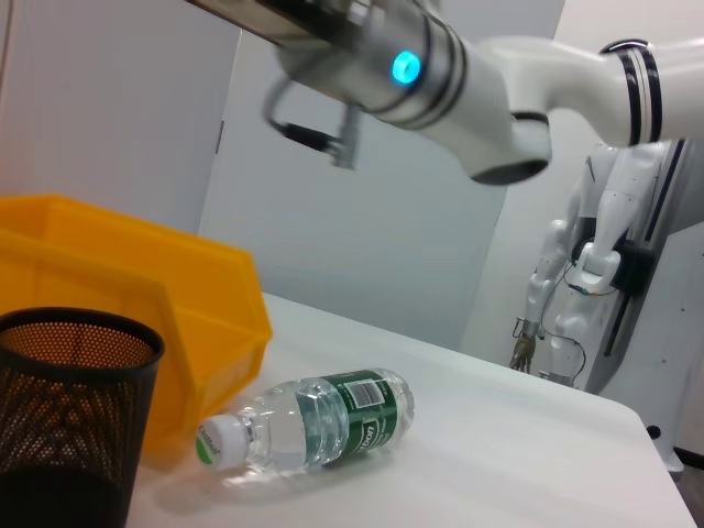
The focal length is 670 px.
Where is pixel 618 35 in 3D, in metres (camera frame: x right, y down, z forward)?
(0.950, -0.800, 2.346)

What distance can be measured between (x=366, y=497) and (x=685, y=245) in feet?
5.65

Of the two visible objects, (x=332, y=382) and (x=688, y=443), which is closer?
(x=332, y=382)

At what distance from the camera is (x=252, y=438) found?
41.9 cm

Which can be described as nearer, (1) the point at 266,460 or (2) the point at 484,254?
(1) the point at 266,460

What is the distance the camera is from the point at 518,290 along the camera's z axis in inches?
101.57

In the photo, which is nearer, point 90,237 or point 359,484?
point 359,484

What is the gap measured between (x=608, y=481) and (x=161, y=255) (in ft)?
1.39

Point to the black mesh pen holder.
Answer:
(66, 439)

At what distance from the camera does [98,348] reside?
1.239 feet

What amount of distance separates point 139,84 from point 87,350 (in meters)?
0.39

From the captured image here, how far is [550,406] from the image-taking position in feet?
2.37

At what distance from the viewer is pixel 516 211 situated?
2.55 m

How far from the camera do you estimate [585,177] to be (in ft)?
6.72

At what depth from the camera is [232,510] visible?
404mm

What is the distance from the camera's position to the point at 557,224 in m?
2.30

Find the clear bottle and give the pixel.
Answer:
(308,424)

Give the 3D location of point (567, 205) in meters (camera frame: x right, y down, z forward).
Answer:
(0.744, -0.204, 2.253)

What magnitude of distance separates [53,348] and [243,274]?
183 millimetres
